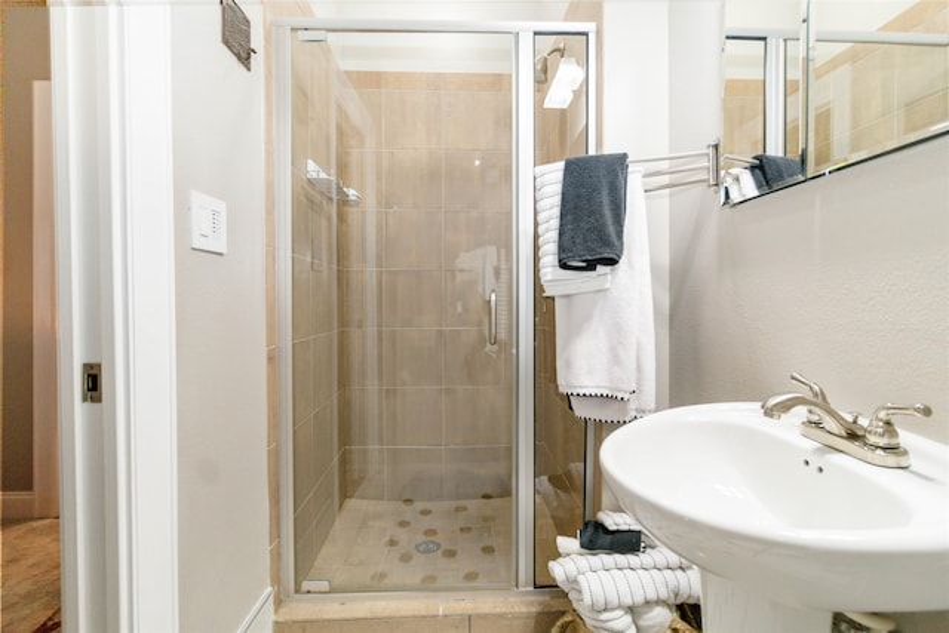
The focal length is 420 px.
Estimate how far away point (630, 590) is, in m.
0.96
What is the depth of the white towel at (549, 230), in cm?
117.9
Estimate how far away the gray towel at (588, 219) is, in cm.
112.3
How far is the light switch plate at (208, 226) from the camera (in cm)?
93.3
